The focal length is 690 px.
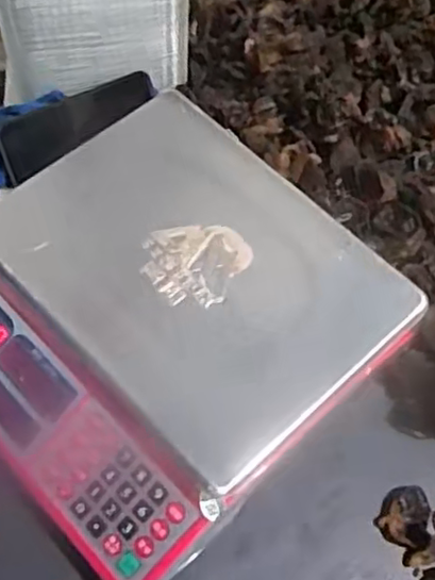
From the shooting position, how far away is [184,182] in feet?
1.857

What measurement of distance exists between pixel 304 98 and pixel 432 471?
1.163 feet

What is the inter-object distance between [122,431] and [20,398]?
93 millimetres

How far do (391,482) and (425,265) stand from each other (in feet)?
0.664

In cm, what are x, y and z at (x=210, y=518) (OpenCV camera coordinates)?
(-0.5, 15.4, 45.9)

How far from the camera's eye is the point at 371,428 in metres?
0.591

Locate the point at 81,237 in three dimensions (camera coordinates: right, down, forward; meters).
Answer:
(-0.106, -0.040, 0.542)

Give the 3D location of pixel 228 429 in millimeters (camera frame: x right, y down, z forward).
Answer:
(7, 95, 467)

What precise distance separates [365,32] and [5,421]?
0.544 meters

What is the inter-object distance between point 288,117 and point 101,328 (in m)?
0.294

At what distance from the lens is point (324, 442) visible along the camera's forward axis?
58.9 centimetres

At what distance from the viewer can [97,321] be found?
0.510 meters

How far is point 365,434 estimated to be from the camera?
0.589 m

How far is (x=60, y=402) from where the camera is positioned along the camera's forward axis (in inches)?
20.35

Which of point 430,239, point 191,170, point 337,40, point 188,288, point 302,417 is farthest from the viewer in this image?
point 337,40

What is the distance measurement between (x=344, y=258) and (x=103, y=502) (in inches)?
9.99

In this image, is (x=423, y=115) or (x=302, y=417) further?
(x=423, y=115)

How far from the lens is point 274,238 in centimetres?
54.4

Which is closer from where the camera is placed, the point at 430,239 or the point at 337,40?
the point at 430,239

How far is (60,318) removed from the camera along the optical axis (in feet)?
1.670

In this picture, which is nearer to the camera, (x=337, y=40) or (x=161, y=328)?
(x=161, y=328)

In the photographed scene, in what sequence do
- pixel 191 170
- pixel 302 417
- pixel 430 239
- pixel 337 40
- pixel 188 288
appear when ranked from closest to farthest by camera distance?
1. pixel 302 417
2. pixel 188 288
3. pixel 191 170
4. pixel 430 239
5. pixel 337 40

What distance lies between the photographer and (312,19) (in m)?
0.775
